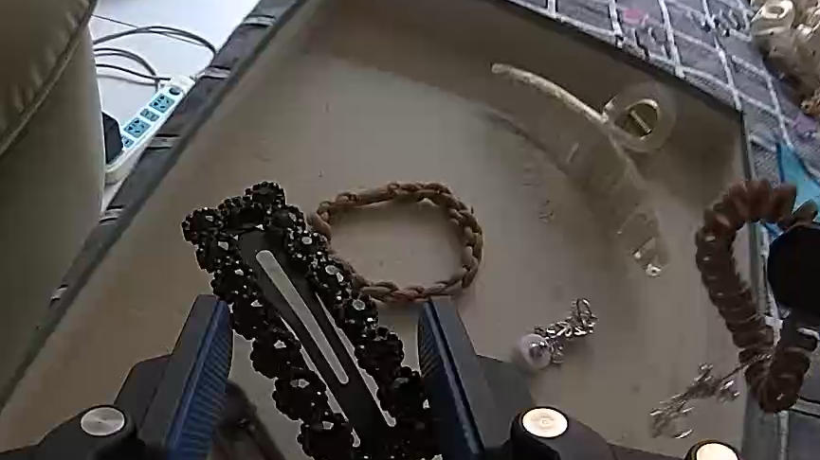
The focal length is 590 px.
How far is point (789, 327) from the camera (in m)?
0.099
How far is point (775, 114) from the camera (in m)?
0.292
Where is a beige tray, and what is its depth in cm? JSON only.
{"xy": [373, 84], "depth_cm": 24.9}
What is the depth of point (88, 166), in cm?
50.6
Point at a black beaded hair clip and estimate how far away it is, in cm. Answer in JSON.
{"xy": [258, 242], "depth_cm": 13.7}
